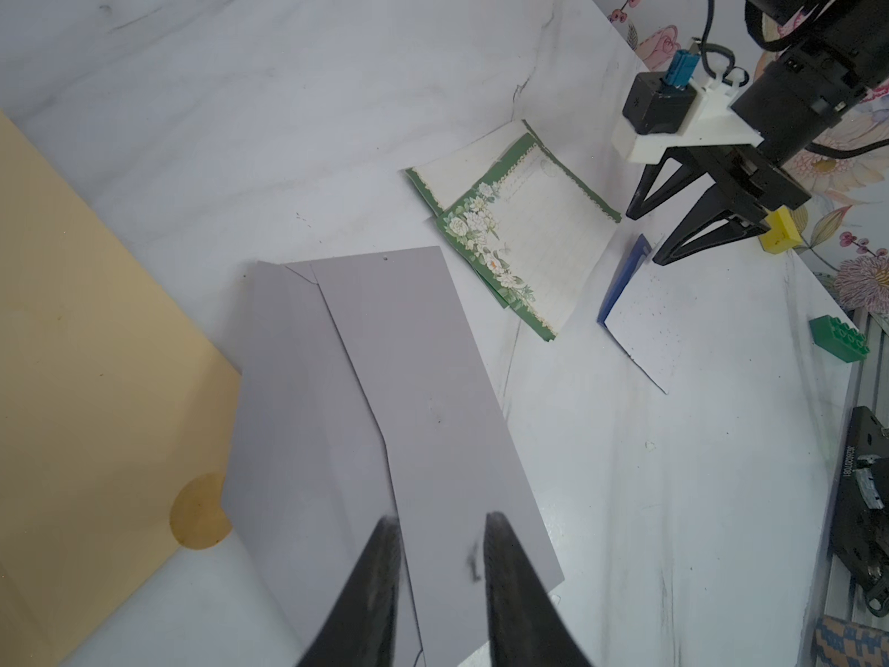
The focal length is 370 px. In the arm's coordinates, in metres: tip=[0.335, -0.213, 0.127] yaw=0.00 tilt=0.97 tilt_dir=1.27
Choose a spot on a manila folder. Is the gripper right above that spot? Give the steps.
Manila folder: pixel (31, 346)
Where the gripper would land: (358, 524)
Offset right in the image ≈ -0.150 m
Offset up in the image ≈ 0.068 m
Image right, in the arm's axes = (cos(yaw), sin(yaw)) = (cos(0.00), sin(0.00)) = (1.000, 0.000)
Image up, in the arm's axes = (-sin(yaw), cos(yaw)) = (0.000, 1.000)
Move = offset right · image right + offset up · image up = -0.150 · (1.000, 0.000) + 0.068 · (0.000, 1.000) = (-0.150, 0.068) m
Target = tip + move = (0.335, -0.213) + (-0.150, 0.068) = (0.185, -0.145) m
Distance to move = √((-0.150)² + 0.068²) = 0.165 m
Lined up (within 0.02 m)? 0.165 ≥ 0.02, so no
